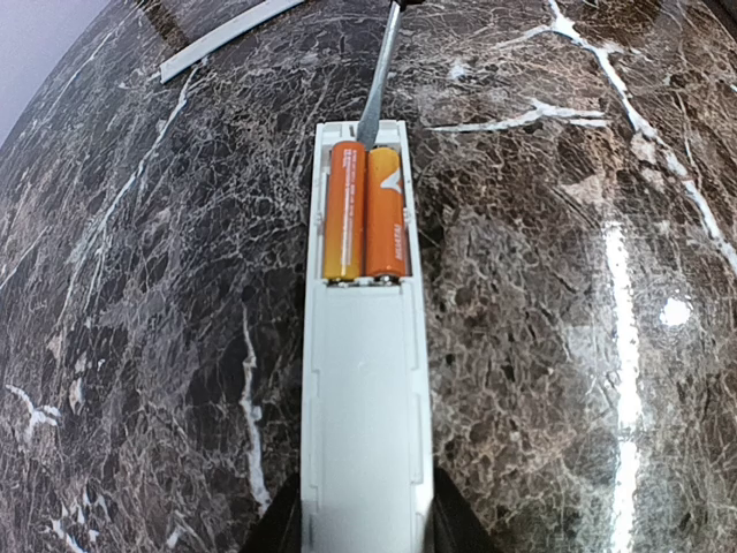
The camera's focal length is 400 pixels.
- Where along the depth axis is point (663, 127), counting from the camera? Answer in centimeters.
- It's about 11.6 centimeters away.
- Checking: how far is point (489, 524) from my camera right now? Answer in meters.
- The camera is 0.087 meters from point (489, 524).
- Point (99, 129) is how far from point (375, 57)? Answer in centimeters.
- Somewhere around 20.7 centimeters.
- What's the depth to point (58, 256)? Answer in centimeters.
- Maybe 18.7 centimeters.
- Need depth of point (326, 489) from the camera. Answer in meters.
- Roughly 0.076 meters.
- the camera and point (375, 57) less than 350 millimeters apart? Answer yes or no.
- Yes
